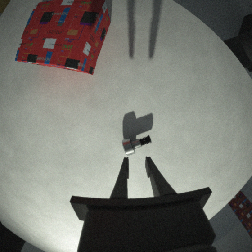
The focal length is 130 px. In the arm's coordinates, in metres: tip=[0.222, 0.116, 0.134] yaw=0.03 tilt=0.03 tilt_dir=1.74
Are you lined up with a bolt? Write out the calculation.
Bolt: at (134, 144)
Going straight down, the gripper lands at: (134, 144)
Offset right in the image ≈ 0.000 m
Offset up in the image ≈ 0.000 m
Image right, in the arm's axes = (cos(yaw), sin(yaw)) = (cos(0.03), sin(0.03)) = (1.000, 0.030)
Image up, in the arm's axes = (-sin(yaw), cos(yaw)) = (-0.030, 1.000)
Move = offset right × image right + offset up × image up = 0.000 × (1.000, 0.030) + 0.000 × (-0.030, 1.000) = (0.000, 0.000) m
Target = tip + move = (0.222, 0.116) + (0.000, 0.000) = (0.222, 0.116) m
Length of the move = √(0.000² + 0.000²) = 0.000 m
Lined up (within 0.02 m)? 0.000 < 0.02, so yes
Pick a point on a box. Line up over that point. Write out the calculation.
Box: at (65, 34)
Going straight down, the gripper lands at: (134, 144)
Offset right in the image ≈ -0.063 m
Offset up in the image ≈ 0.126 m
Image right, in the arm's axes = (cos(yaw), sin(yaw)) = (cos(0.03), sin(0.03)) = (1.000, 0.030)
Image up, in the arm's axes = (-sin(yaw), cos(yaw)) = (-0.030, 1.000)
Move = offset right × image right + offset up × image up = -0.063 × (1.000, 0.030) + 0.126 × (-0.030, 1.000) = (-0.067, 0.124) m
Target = tip + move = (0.222, 0.116) + (-0.067, 0.124) = (0.155, 0.240) m
Length of the move = √((-0.067)² + 0.124²) = 0.141 m
Lined up to begin with (within 0.02 m)? 0.141 ≥ 0.02, so no
